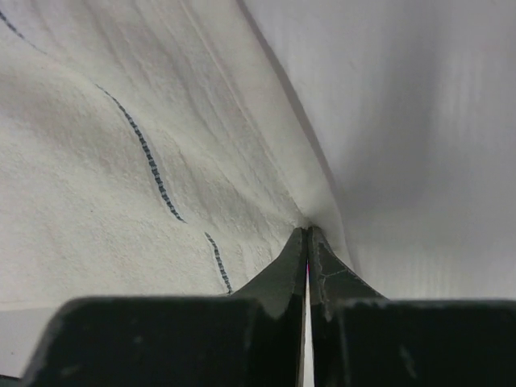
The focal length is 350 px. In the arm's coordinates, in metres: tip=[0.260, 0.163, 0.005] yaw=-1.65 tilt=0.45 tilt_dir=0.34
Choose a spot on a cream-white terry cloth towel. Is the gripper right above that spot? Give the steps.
Cream-white terry cloth towel: pixel (147, 177)
Going straight down, the gripper lands at: (307, 233)
Error right in the image ≈ -0.068 m
Error up in the image ≈ 0.022 m
Image right, in the arm's axes = (cos(yaw), sin(yaw)) = (cos(-1.65), sin(-1.65)) = (-0.079, -0.997)
Image up, in the arm's axes = (-sin(yaw), cos(yaw)) = (0.997, -0.079)
Move = error right × image right + error up × image up = -0.068 × (-0.079, -0.997) + 0.022 × (0.997, -0.079) = (0.027, 0.066) m
Goal = tip + move = (0.260, 0.163) + (0.027, 0.066) = (0.287, 0.229) m
Length of the move = √(0.027² + 0.066²) = 0.071 m
Lined up (within 0.02 m)? 0.071 ≥ 0.02, so no
